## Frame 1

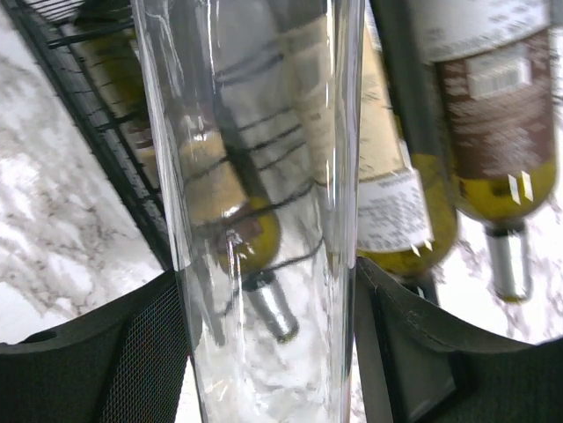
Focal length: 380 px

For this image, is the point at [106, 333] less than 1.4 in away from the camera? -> no
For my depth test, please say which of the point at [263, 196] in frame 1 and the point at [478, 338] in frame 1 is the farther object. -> the point at [263, 196] in frame 1
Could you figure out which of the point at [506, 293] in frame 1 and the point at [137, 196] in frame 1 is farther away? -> the point at [506, 293] in frame 1
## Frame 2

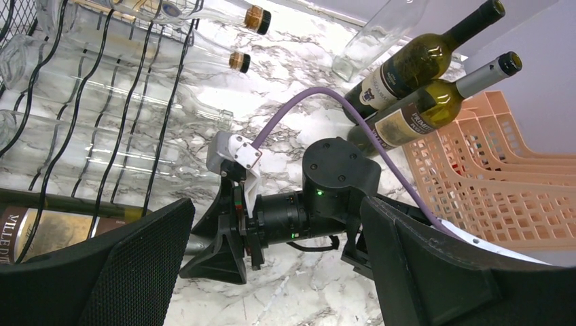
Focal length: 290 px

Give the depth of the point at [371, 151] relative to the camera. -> about 21.6 in
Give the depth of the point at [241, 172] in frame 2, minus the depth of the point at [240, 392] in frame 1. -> 5.2 in
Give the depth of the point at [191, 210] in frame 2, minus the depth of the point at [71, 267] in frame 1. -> -6.6 in
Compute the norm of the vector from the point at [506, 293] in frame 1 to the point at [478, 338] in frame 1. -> about 11.0 in
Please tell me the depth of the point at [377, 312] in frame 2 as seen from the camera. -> about 19.8 in
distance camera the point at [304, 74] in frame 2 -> about 23.0 in
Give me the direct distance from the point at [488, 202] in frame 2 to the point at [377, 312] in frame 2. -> about 11.0 in
